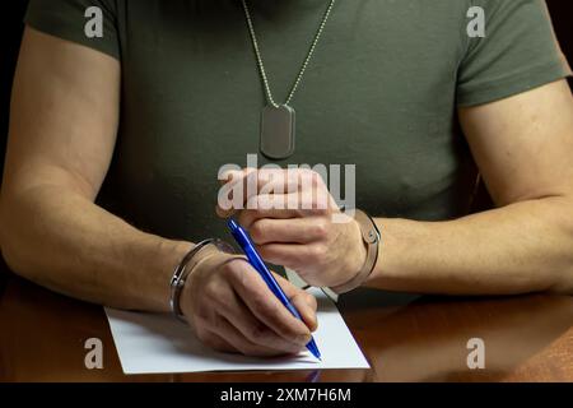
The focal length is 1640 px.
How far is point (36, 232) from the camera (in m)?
1.513
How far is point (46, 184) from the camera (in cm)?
154.7
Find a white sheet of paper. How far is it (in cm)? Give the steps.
Location: (192, 356)
Opposite edges: (113, 341), (360, 351)
Size in the image = sqrt((360 - 113)^2 + (351 - 341)^2) = 247 px
Physical size ≈ 20.3 cm
Depth = focal length * physical size / size in the image = 1640 * 20.3 / 247 = 134.8 cm
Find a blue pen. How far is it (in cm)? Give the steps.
Location: (266, 274)
Opposite edges: (229, 219), (320, 358)
Size in the image = sqrt((320 - 229)^2 + (358 - 219)^2) = 166 px
Physical size ≈ 13.5 cm
Depth = focal length * physical size / size in the image = 1640 * 13.5 / 166 = 133.4 cm
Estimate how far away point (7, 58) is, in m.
1.795
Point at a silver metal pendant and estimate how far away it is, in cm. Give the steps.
Location: (278, 131)
Opposite edges: (276, 158), (279, 105)
Size in the image = sqrt((279 - 276)^2 + (158 - 105)^2) = 53 px
Physical size ≈ 5.2 cm
Depth = focal length * physical size / size in the image = 1640 * 5.2 / 53 = 160.9 cm
